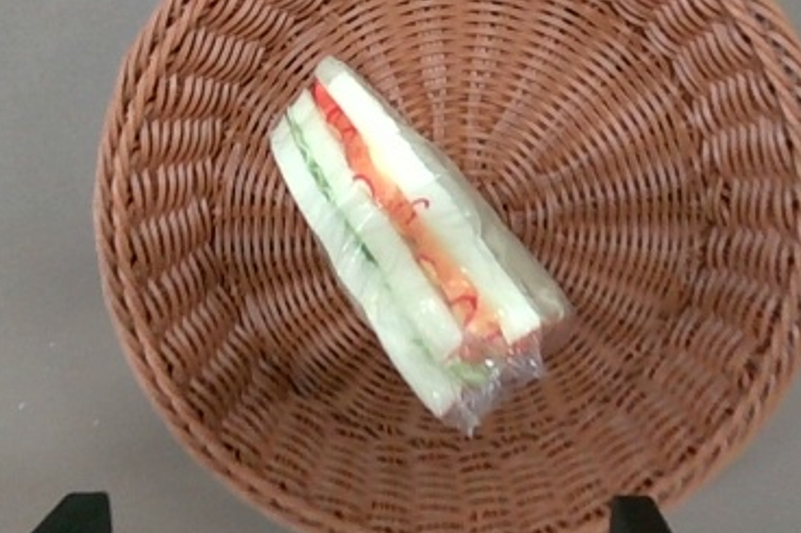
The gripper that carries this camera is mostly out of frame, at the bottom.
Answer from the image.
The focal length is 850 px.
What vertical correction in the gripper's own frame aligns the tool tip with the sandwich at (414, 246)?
up: 2.8 cm
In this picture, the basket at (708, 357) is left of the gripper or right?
right
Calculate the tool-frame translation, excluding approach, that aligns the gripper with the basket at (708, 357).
right: 13.4 cm; down: 3.3 cm
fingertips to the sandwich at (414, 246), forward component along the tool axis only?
approximately 13.1 cm
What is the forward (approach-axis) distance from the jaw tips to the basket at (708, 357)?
approximately 19.9 cm
